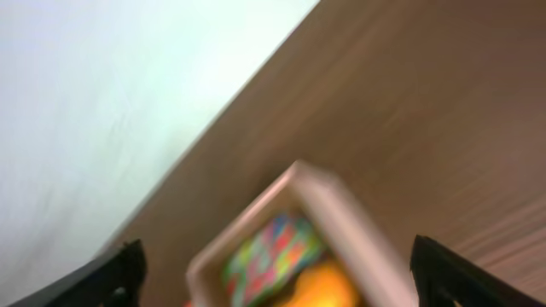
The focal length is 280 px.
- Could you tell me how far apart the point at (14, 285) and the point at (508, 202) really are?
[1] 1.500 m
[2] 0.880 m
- [2] 0.880 m
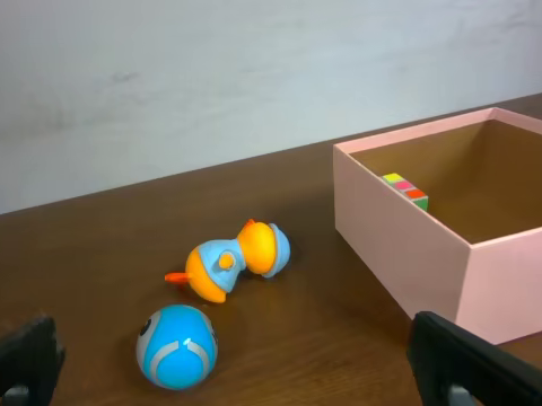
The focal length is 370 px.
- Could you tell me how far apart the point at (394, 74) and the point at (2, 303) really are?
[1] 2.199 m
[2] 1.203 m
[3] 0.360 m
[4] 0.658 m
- [4] 0.658 m
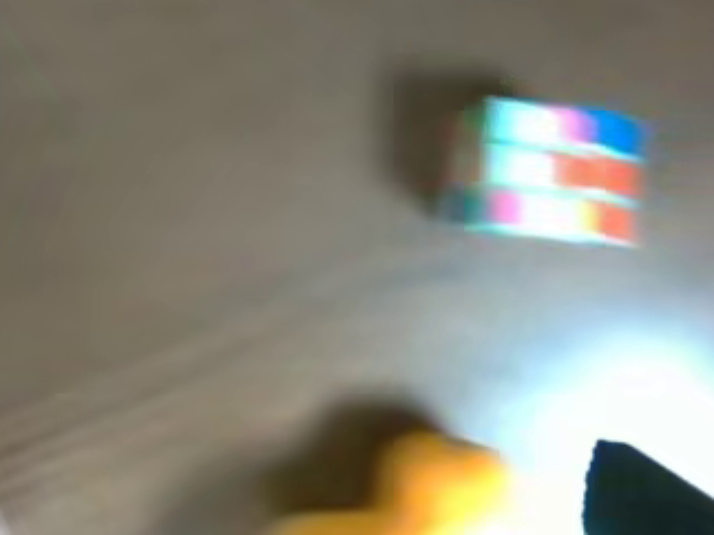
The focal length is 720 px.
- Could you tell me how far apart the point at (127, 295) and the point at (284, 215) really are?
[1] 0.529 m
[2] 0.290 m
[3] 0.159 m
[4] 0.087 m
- [4] 0.087 m
